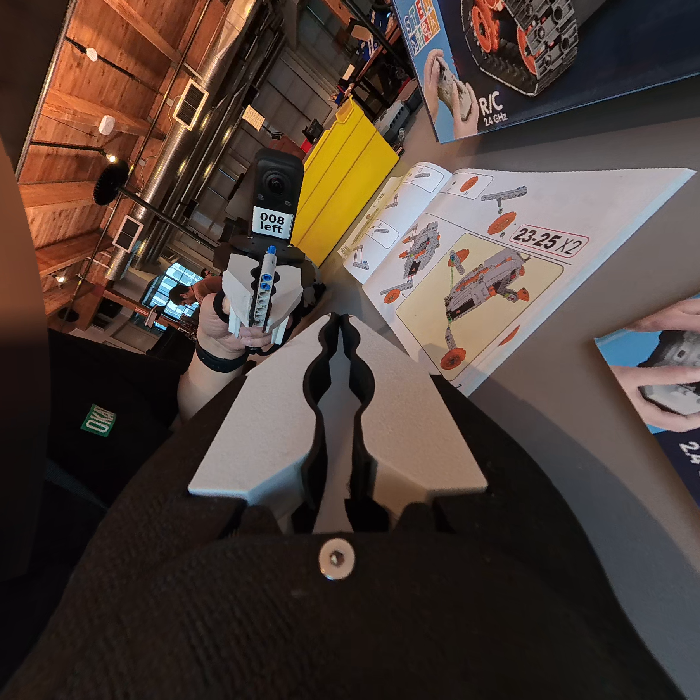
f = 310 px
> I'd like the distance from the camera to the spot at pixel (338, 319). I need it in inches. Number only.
5.0
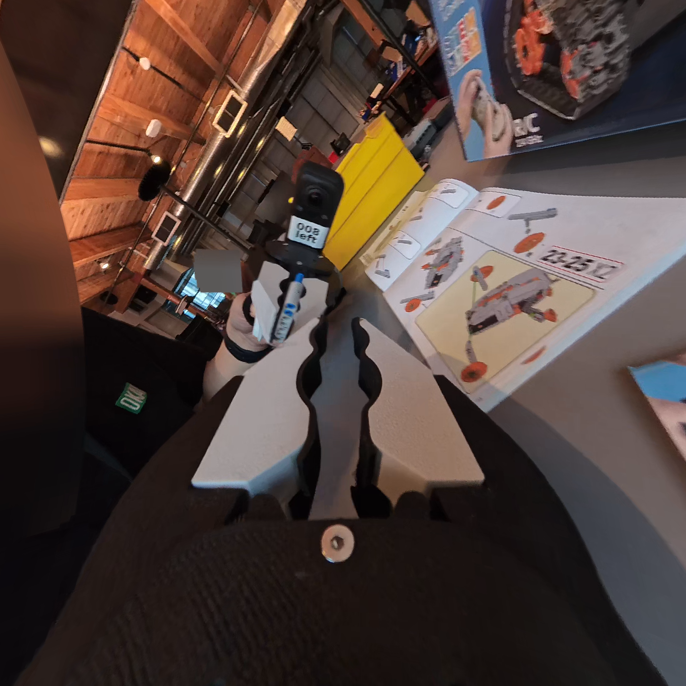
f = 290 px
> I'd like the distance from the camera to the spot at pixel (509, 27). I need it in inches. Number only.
6.5
